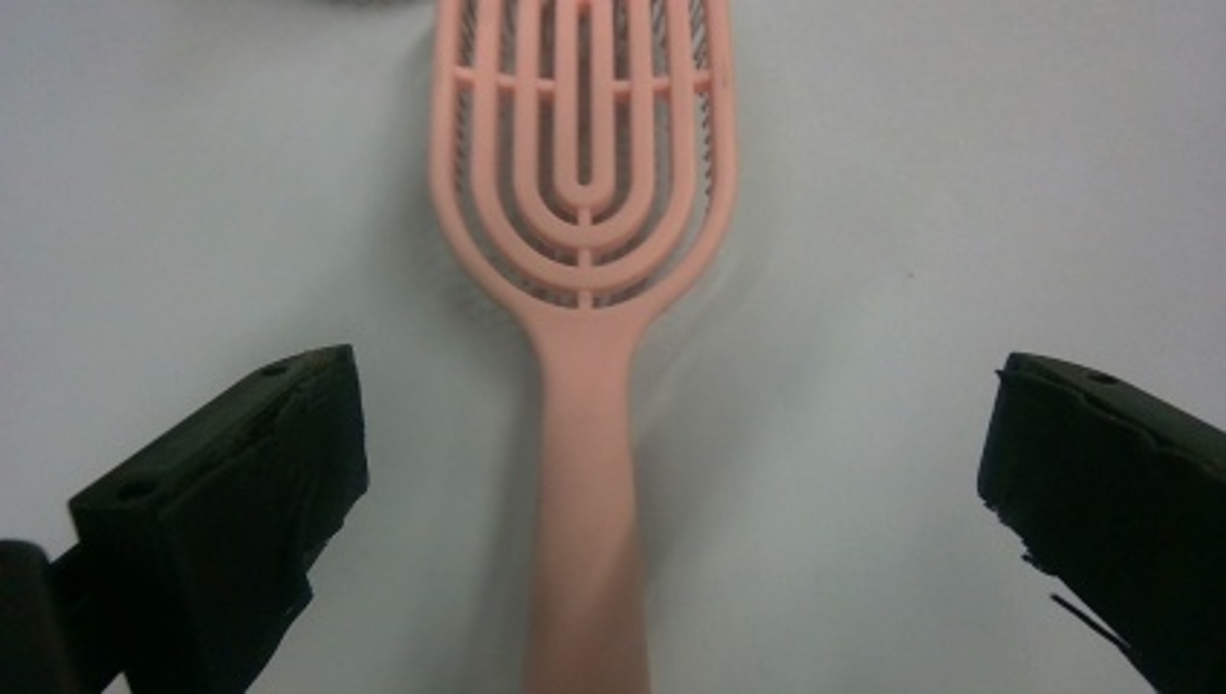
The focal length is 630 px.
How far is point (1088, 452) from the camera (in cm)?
7.3
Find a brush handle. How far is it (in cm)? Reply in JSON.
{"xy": [588, 626], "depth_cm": 12.9}
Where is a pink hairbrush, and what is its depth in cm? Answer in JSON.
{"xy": [585, 151], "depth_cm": 15.6}
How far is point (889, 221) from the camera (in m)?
0.185
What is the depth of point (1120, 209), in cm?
18.9
